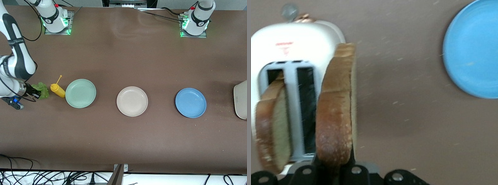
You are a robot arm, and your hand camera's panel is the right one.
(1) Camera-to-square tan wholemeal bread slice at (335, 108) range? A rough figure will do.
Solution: 13cm
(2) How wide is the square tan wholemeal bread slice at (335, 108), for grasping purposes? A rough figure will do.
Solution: 2cm
